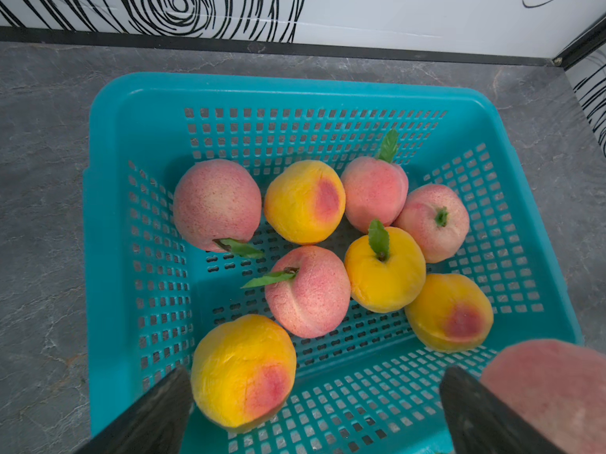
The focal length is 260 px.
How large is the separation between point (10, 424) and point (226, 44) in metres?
0.404

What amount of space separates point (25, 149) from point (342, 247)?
307mm

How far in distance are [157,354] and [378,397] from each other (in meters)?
0.166

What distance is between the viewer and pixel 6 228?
0.229 m

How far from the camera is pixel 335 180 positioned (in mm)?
236

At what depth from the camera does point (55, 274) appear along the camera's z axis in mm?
229

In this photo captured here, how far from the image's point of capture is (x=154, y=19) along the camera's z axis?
319mm

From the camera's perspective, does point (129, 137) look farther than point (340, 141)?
No

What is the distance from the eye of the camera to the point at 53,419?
0.205 meters

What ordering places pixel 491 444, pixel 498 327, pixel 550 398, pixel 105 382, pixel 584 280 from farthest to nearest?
pixel 584 280 > pixel 498 327 > pixel 105 382 > pixel 550 398 > pixel 491 444

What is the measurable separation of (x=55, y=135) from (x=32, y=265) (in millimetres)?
114

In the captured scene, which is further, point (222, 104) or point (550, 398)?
point (222, 104)

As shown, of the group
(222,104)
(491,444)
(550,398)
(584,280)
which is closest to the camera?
(491,444)

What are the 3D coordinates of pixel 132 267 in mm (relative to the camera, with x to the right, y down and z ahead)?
(-99, 22, 159)

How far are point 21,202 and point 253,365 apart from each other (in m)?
0.238

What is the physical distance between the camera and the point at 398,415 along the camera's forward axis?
18.8cm

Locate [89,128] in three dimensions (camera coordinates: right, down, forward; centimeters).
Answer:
(-12.6, -5.5, 16.3)

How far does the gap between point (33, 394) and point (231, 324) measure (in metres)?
0.154

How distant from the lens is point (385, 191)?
0.246 metres

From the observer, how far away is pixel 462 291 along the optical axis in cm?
24.0

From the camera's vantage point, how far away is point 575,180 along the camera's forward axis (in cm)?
44.7

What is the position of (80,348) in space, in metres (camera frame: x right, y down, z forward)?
(-0.178, 0.091, 0.220)

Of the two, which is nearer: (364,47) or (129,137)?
(129,137)
